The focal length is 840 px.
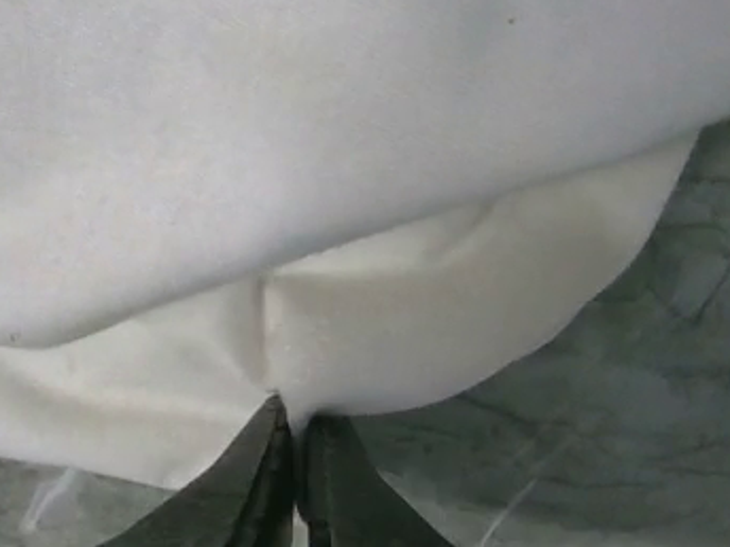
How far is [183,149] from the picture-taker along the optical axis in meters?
0.101

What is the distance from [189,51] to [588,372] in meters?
0.084

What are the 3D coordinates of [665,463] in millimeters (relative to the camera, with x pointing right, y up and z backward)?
(52, -33, -145)

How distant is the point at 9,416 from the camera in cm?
15.1

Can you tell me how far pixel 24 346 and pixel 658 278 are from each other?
0.096 meters

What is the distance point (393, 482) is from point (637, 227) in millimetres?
66

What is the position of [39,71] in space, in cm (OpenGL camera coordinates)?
(-4.0, 2.5, -10.1)

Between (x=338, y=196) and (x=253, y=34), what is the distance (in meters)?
0.021

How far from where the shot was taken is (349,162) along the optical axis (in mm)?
98

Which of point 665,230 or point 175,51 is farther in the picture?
point 665,230

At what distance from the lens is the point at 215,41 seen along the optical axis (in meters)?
0.095

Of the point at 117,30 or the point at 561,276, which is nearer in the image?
the point at 117,30

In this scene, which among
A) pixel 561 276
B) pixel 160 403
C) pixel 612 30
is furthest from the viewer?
pixel 160 403

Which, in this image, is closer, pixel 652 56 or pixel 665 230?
pixel 652 56

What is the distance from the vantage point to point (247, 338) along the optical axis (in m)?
0.134

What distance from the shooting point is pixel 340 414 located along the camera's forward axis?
0.444 ft

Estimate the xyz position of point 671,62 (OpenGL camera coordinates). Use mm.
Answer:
(34, 23, -95)

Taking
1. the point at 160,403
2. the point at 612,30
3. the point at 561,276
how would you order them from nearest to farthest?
the point at 612,30 < the point at 561,276 < the point at 160,403

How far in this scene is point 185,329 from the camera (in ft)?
0.442

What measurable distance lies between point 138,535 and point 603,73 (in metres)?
0.071

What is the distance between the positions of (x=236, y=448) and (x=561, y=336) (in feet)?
0.186

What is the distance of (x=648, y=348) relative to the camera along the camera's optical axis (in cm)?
13.7

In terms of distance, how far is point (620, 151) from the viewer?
0.102 metres
